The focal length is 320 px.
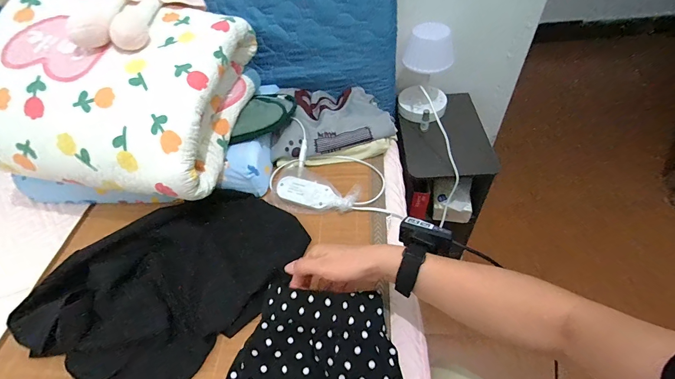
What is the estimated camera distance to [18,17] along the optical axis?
52.7 cm

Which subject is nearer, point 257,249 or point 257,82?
point 257,249

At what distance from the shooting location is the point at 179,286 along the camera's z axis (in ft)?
1.641

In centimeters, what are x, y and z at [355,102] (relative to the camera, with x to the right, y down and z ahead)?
(4.2, -19.4, 71.4)

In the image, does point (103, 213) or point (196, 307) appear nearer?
point (196, 307)

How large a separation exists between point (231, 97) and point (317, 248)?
0.353 m

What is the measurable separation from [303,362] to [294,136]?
40.8cm

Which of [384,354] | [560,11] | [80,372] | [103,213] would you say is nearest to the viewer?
[384,354]

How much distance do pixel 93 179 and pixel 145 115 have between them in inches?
5.53

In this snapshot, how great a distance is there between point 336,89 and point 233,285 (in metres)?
0.510

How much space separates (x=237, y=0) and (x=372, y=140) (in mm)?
399

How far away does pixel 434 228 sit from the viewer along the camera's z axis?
42.7cm

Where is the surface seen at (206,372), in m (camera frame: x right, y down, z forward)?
(-0.180, 0.253, 0.455)

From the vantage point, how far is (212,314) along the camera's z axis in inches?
19.44

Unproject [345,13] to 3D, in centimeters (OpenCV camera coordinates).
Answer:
(1.8, -37.0, 67.2)

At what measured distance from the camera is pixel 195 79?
489mm

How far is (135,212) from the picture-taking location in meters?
0.631

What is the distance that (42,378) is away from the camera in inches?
18.20

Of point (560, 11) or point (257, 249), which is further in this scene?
point (560, 11)

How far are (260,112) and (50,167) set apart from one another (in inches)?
13.19

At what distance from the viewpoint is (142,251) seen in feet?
1.647

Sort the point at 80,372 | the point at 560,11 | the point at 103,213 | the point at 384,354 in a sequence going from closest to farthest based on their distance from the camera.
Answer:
1. the point at 384,354
2. the point at 80,372
3. the point at 103,213
4. the point at 560,11

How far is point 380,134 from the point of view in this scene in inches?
25.82
